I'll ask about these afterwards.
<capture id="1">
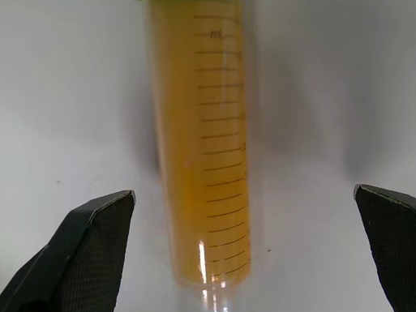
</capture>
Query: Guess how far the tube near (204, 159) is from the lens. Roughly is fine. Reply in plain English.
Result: Somewhere near 95 millimetres.
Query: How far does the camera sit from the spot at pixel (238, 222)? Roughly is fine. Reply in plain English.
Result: It's roughly 104 millimetres from the lens.
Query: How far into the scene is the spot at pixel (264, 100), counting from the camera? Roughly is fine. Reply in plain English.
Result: About 111 millimetres from the camera.
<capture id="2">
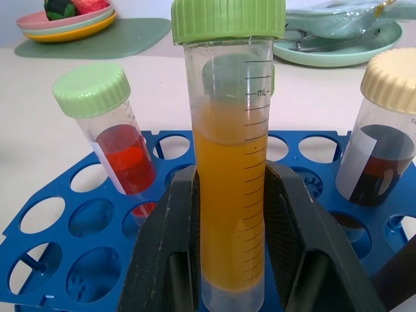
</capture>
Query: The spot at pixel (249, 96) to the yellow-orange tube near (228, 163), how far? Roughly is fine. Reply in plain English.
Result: Best guess: 21 millimetres.
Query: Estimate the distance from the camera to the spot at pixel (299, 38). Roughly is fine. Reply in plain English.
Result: Somewhere near 373 millimetres.
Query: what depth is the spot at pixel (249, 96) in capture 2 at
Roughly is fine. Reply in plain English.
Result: Roughly 73 millimetres.
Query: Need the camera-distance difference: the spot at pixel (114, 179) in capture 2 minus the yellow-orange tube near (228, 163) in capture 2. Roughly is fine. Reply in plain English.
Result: Estimated 75 millimetres.
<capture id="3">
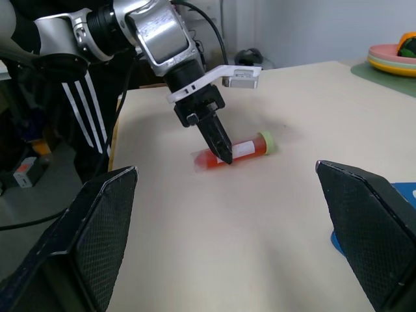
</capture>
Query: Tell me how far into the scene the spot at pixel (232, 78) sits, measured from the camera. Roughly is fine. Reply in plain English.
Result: Close to 309 millimetres.
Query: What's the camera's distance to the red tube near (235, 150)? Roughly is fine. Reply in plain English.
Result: Approximately 334 millimetres.
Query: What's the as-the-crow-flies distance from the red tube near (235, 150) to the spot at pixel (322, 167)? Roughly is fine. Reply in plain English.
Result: Best guess: 235 millimetres.
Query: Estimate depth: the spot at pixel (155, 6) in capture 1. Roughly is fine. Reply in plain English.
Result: It's 89 millimetres away.
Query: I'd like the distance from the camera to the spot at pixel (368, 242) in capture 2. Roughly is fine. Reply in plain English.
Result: 139 millimetres, roughly.
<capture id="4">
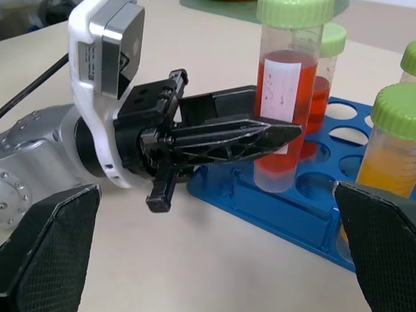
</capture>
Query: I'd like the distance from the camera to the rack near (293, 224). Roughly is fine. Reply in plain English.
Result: The rack near (293, 224) sits about 222 millimetres away.
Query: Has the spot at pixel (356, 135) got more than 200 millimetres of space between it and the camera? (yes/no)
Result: yes
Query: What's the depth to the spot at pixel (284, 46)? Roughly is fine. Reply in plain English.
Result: Its depth is about 165 millimetres.
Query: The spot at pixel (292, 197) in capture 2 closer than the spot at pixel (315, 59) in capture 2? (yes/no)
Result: yes
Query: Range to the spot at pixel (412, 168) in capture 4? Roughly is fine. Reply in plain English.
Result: Approximately 159 millimetres.
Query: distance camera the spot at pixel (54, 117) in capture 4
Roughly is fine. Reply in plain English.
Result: About 210 millimetres.
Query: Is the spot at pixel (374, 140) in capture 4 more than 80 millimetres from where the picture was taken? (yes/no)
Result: yes
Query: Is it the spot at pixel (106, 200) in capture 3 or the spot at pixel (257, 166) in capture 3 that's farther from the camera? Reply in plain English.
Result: The spot at pixel (257, 166) in capture 3 is the farther one.
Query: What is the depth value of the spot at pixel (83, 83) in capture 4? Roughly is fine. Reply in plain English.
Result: About 168 millimetres.
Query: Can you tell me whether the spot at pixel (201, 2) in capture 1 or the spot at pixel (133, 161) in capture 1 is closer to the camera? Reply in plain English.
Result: The spot at pixel (201, 2) in capture 1.
